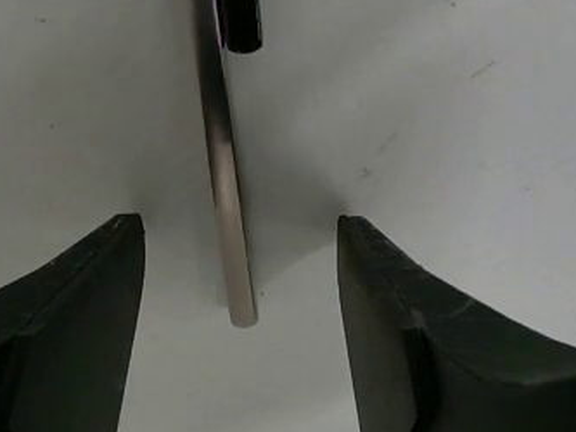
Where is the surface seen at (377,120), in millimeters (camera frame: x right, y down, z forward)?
(18, -19, 135)

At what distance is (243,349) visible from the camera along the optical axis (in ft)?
0.61

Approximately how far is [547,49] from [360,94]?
35 millimetres

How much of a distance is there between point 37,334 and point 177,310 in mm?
91

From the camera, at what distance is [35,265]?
0.17 metres

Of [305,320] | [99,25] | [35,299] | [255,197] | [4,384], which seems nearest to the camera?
[4,384]

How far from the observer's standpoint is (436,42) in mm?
124

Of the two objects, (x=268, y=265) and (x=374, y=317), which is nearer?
(x=374, y=317)

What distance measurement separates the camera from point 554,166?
144 millimetres

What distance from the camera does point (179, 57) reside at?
126 mm

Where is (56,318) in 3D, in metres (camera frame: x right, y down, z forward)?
(-0.031, 0.014, 0.092)

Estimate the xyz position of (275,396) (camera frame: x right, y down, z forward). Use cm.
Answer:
(-0.4, 5.2, 20.0)

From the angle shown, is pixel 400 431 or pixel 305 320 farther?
pixel 305 320

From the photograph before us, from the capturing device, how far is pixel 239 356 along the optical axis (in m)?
0.19

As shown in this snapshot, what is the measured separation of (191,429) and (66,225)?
8.7 cm

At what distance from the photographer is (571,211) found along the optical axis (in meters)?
0.15

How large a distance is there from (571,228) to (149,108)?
0.10 m

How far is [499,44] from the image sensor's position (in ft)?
0.41

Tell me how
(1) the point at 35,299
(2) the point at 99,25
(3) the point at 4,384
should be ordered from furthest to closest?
(2) the point at 99,25
(1) the point at 35,299
(3) the point at 4,384

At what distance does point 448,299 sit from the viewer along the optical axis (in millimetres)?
96

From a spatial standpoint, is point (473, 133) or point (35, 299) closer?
point (35, 299)

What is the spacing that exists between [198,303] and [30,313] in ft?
0.27

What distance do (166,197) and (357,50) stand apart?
5.4 centimetres
